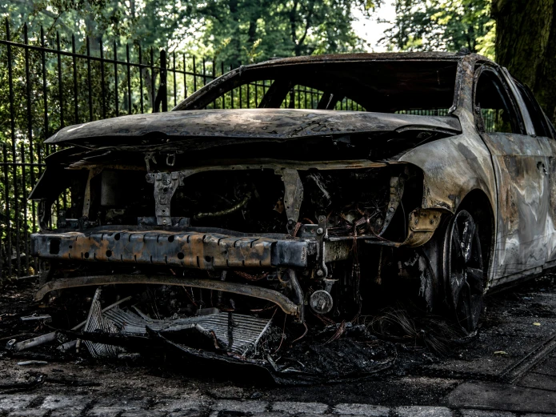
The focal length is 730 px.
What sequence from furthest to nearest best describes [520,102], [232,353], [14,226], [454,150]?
[14,226] > [520,102] > [454,150] > [232,353]

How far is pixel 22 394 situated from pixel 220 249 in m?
1.13

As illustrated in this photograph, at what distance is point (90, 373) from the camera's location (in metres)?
3.70

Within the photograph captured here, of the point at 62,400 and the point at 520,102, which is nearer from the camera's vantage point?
the point at 62,400

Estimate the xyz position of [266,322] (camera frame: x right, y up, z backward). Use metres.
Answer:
(-0.06, -0.59, -3.81)

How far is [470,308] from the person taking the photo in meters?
4.50

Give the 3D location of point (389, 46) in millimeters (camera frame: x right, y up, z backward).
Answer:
(4422, 6427, -29127)

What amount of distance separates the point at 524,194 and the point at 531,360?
1.74 meters

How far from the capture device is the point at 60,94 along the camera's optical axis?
23.3ft

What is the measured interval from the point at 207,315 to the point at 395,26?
1030 inches

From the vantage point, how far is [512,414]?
2963 millimetres

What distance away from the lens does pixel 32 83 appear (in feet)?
27.8

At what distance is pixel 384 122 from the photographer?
3.83 metres

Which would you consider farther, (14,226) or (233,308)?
(14,226)

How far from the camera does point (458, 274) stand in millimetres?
4403

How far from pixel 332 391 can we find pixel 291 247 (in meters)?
0.71

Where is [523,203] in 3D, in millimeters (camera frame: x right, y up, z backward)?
(1780, 35, -5312)

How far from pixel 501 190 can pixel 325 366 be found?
2.01 meters

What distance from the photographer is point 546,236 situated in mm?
5868

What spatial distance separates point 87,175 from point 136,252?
1038 millimetres

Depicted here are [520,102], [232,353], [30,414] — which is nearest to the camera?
[30,414]

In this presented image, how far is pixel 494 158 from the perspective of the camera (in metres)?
4.86

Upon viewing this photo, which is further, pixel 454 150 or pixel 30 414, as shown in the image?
pixel 454 150
